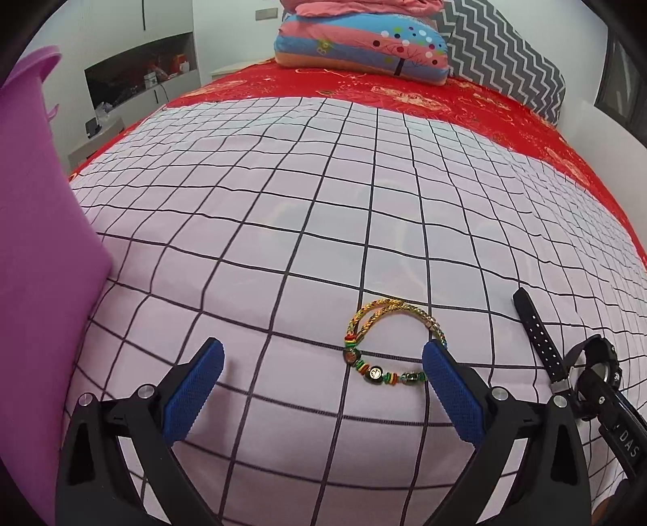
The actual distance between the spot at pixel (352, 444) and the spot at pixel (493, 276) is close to 0.161 m.
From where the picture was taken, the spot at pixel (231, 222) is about 0.182 m away.
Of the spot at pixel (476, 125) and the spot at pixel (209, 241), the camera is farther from the spot at pixel (476, 125).
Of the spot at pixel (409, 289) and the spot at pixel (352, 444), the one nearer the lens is the spot at pixel (352, 444).
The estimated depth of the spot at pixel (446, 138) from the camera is 0.324 m.
